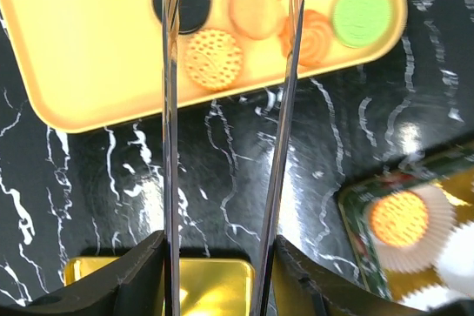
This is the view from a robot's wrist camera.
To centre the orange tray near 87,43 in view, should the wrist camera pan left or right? Left.
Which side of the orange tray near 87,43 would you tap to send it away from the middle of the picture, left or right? Right.
